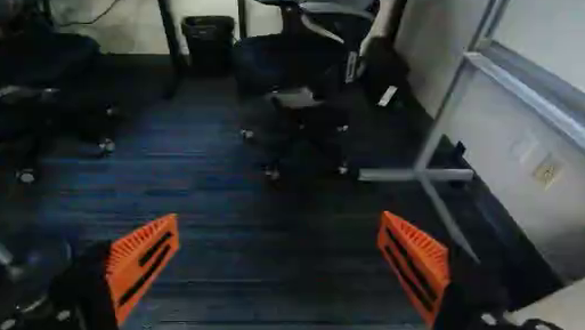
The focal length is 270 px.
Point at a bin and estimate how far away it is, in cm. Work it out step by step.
Pixel: (208, 45)
Edge pixels: (208, 15), (208, 75)
Size in pixels = 75 - 15 = 60 px
Physical size ≈ 43.8 cm
Distance from the camera = focal length · physical size / size in pixels = 270 · 43.8 / 60 = 197.1 cm
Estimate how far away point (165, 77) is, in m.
2.17
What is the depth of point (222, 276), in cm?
99.3
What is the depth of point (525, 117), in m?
1.02
